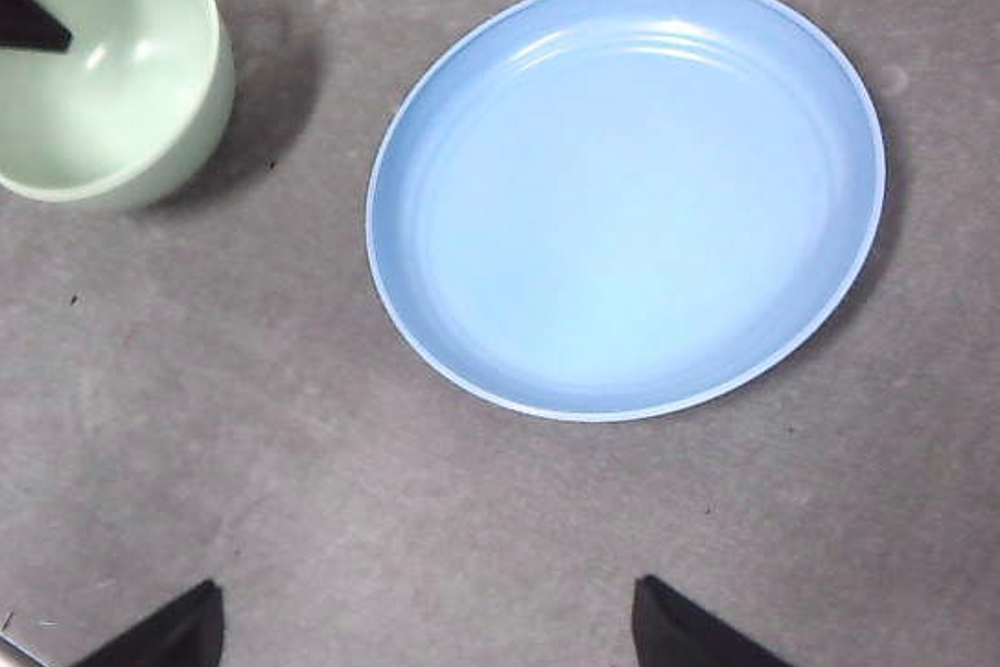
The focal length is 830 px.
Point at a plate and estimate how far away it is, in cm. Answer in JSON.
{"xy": [628, 187], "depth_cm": 35.6}
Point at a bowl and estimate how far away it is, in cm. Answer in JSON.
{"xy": [100, 87], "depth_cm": 44.4}
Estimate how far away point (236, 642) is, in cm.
34.4
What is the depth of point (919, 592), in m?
0.280
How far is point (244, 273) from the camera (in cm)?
40.2
